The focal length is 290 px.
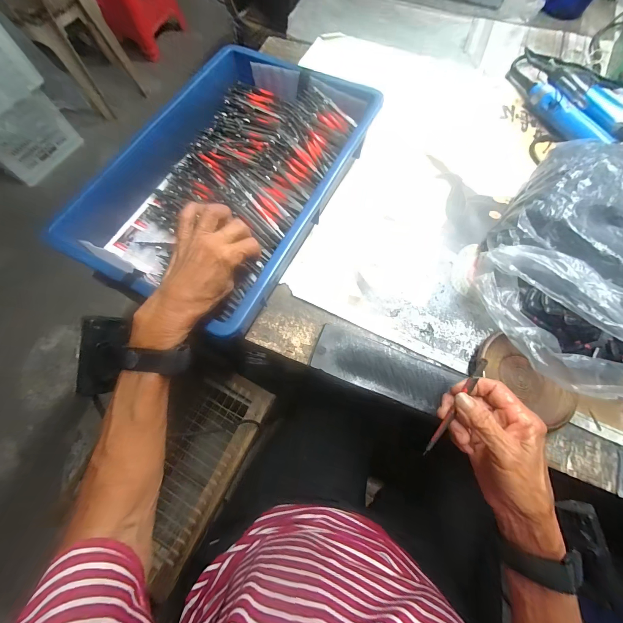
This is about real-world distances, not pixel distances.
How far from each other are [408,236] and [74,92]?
1.715m

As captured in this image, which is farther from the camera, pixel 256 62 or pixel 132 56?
pixel 132 56

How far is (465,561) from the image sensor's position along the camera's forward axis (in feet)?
1.212

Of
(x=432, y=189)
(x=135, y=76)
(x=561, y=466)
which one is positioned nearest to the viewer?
(x=561, y=466)

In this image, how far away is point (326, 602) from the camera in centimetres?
23.5

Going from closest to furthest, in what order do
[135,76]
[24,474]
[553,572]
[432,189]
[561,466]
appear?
[553,572]
[561,466]
[432,189]
[24,474]
[135,76]

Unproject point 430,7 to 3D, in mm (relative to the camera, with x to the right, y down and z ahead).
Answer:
(259, -663, 633)

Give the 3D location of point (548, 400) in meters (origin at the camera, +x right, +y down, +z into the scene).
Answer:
(0.280, 0.105, 0.344)

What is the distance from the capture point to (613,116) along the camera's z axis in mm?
459

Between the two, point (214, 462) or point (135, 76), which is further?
point (135, 76)

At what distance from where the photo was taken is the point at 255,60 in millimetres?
488

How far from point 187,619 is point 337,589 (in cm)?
17.9

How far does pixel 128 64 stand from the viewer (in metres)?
1.416

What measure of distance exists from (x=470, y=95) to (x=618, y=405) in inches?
21.80

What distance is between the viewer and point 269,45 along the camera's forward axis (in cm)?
59.9

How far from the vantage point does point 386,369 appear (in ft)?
1.162

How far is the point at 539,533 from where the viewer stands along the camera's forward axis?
0.757ft

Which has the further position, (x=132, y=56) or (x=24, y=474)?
(x=132, y=56)

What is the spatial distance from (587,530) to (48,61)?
6.641 feet

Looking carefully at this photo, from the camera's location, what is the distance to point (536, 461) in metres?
0.236

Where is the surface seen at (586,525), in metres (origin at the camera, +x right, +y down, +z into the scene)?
(0.236, 0.183, 0.249)

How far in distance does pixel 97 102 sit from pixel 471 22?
1.595 m

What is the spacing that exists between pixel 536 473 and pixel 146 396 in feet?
1.072
